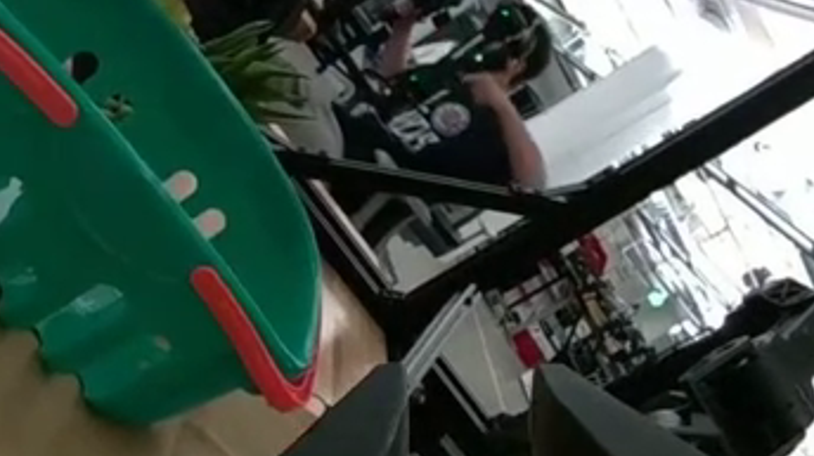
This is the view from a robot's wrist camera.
1. Next target the basket near (x=41, y=114): what gripper-frame move gets the fingertips there, in cm? Answer in a sentence.
For the jaws to reach the basket near (x=41, y=114), they need to travel 13.6 cm left, 1.7 cm up and 16.4 cm forward.
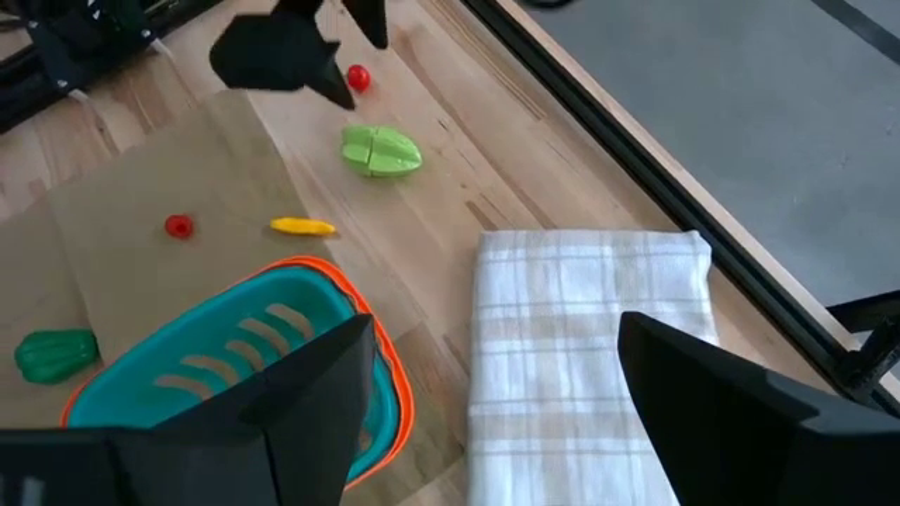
2. Next target the white checked cloth near (x=560, y=450): what gripper-frame move gets the fingertips there, in cm? Answer in a sentence.
For the jaws to reach the white checked cloth near (x=560, y=450), they need to travel 6.6 cm right, 20.7 cm down and 17.6 cm forward.
